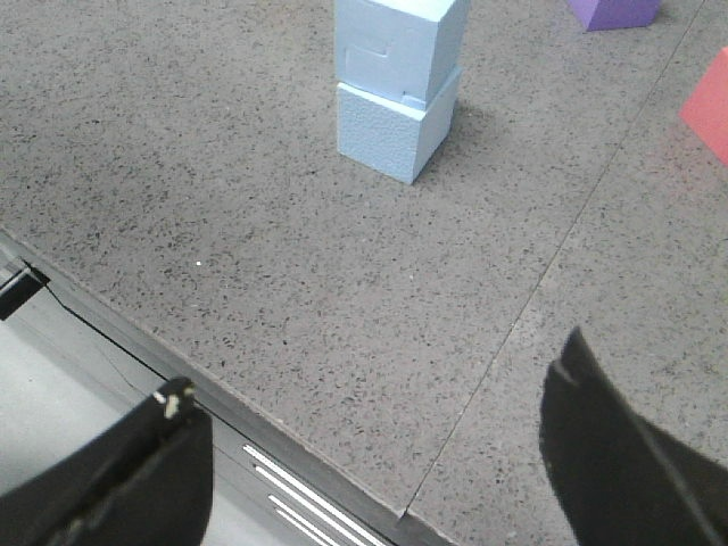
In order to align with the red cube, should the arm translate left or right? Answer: right
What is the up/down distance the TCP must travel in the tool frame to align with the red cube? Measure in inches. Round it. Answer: 1 up
